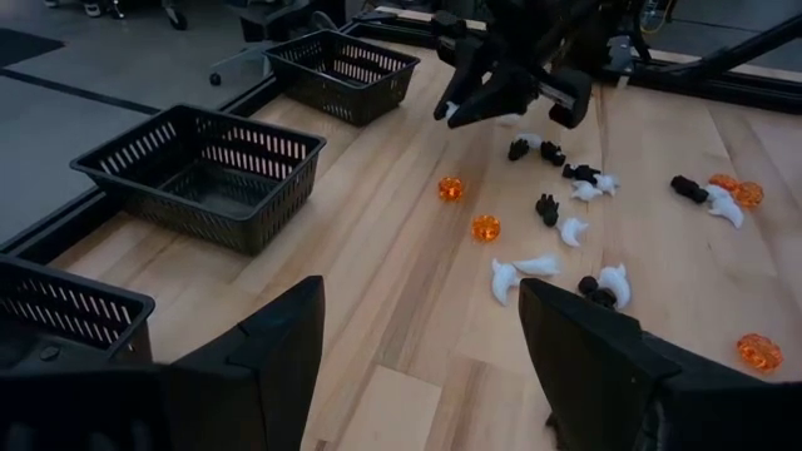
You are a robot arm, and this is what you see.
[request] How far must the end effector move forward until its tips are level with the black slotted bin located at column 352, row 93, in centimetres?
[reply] 34.8 cm
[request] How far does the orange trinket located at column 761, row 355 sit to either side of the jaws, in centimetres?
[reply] 22.0 cm to the right
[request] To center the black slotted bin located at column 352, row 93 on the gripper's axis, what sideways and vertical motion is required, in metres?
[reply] 0.065 m to the left and 0.044 m up
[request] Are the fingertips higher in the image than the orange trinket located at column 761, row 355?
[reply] yes
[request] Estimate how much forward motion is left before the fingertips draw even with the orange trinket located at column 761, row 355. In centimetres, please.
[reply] 12.0 cm
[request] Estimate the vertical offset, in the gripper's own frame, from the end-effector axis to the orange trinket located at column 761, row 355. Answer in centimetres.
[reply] 10.9 cm down
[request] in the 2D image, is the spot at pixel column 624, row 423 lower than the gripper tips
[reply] yes
